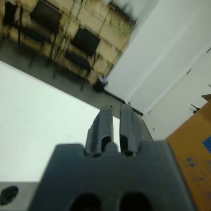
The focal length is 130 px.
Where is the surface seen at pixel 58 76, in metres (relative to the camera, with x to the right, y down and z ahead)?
(-0.826, -0.511, 2.400)

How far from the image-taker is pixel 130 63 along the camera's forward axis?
2.625 metres

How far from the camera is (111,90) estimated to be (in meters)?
2.951

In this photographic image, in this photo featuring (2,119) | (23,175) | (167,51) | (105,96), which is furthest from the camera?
(105,96)

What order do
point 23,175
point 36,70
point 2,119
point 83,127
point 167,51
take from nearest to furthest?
point 23,175, point 2,119, point 83,127, point 36,70, point 167,51

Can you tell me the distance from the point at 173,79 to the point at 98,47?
1704 mm

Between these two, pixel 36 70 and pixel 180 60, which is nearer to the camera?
pixel 36 70

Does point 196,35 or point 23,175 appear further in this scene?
point 196,35

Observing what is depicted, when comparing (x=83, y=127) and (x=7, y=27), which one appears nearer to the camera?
(x=83, y=127)

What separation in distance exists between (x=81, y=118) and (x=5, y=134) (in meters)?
0.237

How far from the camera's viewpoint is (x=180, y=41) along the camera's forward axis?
2.363 meters

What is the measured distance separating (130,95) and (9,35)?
8.115 feet

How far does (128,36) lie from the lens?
8.641ft

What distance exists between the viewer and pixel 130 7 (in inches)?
97.96

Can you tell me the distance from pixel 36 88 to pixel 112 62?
2.550 metres

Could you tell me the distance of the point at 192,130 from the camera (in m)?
1.731

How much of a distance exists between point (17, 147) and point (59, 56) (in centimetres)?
260.7

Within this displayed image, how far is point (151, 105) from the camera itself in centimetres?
306.1

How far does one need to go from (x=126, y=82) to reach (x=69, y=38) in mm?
1359

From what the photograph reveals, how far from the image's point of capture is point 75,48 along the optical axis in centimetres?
249.6

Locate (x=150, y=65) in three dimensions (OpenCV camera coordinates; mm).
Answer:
(909, -802, 2615)

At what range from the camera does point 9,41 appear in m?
2.399

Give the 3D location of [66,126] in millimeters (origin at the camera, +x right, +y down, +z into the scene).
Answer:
(-123, 68, 421)
